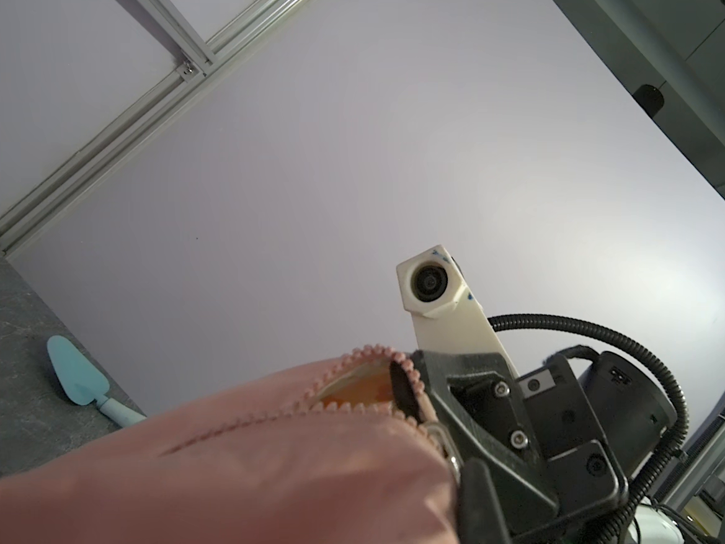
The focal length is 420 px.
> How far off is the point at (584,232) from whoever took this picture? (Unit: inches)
roughly 27.2 inches
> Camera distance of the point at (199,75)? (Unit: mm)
roughly 723 millimeters
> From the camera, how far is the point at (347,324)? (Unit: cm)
roughly 71.6 centimeters
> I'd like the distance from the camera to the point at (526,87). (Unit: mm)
roughly 704 millimeters
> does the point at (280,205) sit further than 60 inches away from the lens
no
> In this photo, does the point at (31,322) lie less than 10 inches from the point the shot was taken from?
no
